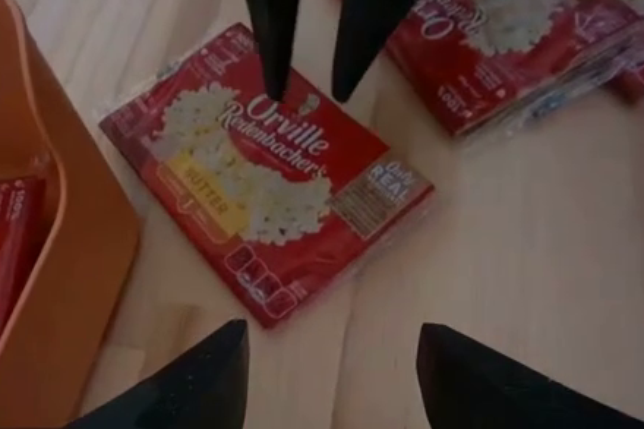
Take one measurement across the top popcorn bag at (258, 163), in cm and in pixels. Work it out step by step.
True size ≈ 10.0 cm
Endpoints: (183, 230), (330, 101)
Apparent size = √((330 − 183)² + (230 − 101)²) = 196 px
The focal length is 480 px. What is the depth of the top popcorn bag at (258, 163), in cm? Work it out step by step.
Distance = focal length × true size ÷ apparent size = 480 × 10.0 ÷ 196 = 24.5 cm
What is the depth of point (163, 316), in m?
0.224
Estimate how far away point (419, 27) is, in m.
0.256
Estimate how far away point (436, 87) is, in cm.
24.2
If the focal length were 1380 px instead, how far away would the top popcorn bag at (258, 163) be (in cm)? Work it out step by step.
Distance = focal length × true size ÷ apparent size = 1380 × 10.0 ÷ 196 = 70.4 cm
